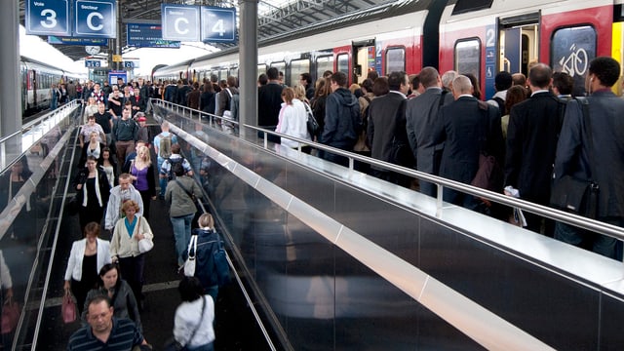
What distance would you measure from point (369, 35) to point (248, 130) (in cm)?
417

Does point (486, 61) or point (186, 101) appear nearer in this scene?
point (486, 61)

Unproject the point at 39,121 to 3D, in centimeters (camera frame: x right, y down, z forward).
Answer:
(-560, -111, 1262)

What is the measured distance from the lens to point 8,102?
10.4m

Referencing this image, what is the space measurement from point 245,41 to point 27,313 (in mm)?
6662

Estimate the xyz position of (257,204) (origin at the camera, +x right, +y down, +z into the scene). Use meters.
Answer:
(-0.71, 0.38, 8.02)

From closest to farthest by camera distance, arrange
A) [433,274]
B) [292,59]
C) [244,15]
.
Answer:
1. [433,274]
2. [244,15]
3. [292,59]

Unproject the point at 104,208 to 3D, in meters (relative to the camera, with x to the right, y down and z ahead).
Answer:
(-3.66, 0.58, 10.84)

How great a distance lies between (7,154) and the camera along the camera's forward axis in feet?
24.8

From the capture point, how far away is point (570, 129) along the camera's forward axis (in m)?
4.12

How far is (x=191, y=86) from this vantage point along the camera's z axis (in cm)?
2298

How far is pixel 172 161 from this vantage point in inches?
416

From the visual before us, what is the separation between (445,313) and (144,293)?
22.9 ft

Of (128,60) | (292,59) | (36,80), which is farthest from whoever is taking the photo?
(128,60)

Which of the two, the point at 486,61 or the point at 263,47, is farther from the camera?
the point at 263,47

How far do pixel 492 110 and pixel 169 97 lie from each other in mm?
20567

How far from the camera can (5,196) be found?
19.8ft

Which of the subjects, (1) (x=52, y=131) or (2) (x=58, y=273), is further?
(1) (x=52, y=131)

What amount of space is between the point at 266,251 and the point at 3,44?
6134mm

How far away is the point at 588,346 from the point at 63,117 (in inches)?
647

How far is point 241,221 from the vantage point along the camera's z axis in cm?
925

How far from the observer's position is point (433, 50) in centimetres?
1134

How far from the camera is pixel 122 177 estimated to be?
909 cm
